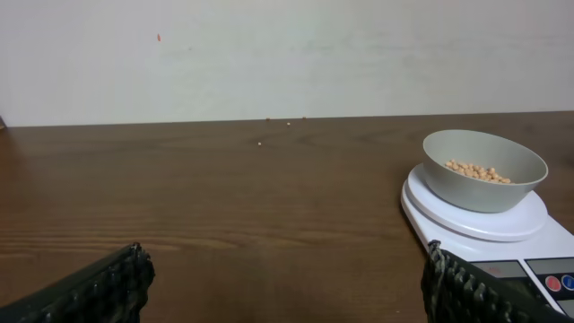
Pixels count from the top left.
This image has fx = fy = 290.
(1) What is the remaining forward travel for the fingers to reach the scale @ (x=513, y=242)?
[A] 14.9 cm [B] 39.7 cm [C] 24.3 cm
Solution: [A]
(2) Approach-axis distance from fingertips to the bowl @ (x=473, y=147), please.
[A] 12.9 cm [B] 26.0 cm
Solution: [B]
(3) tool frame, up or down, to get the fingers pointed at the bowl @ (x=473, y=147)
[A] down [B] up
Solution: [A]
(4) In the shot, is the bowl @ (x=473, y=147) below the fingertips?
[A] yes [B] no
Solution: [B]
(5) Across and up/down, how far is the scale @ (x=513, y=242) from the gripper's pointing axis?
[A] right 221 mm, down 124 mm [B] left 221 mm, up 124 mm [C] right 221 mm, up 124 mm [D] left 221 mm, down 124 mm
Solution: [A]
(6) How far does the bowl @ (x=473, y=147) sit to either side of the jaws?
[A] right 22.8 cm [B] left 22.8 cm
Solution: [A]
